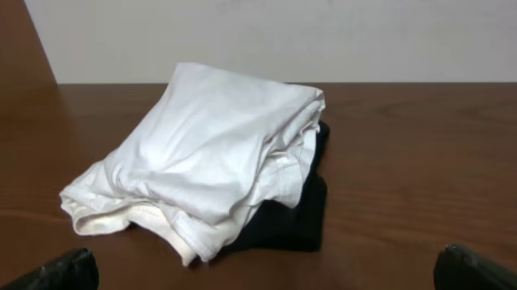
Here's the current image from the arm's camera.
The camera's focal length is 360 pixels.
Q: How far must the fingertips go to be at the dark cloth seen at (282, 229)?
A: Approx. 206 mm
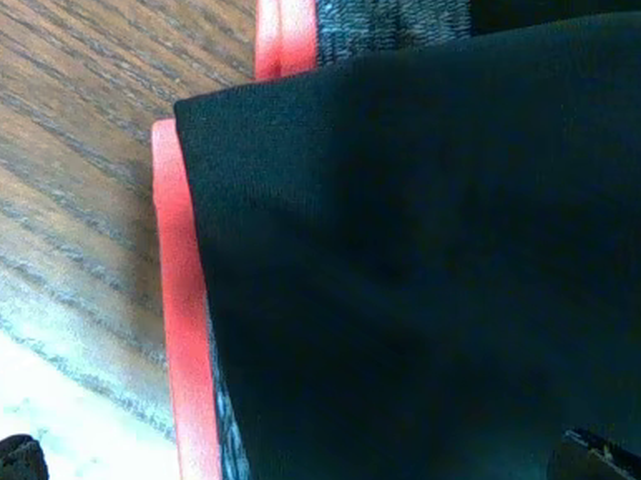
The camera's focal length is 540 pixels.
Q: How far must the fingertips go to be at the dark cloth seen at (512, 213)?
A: Approx. 83 mm
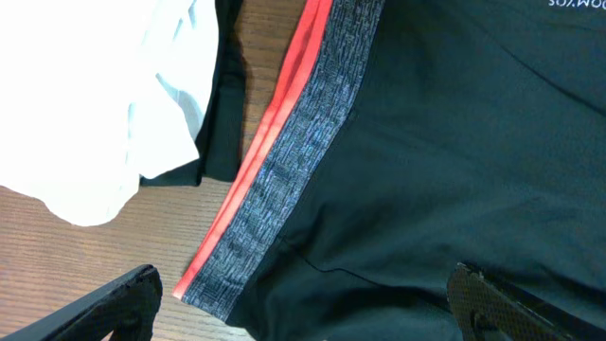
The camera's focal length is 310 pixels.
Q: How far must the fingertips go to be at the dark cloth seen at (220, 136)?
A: Approx. 144 mm
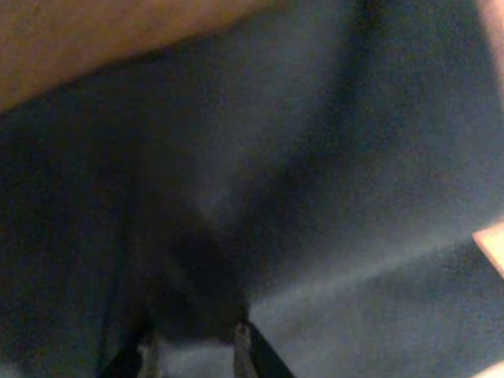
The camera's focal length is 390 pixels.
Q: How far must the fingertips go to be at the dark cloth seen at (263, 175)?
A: Approx. 46 mm
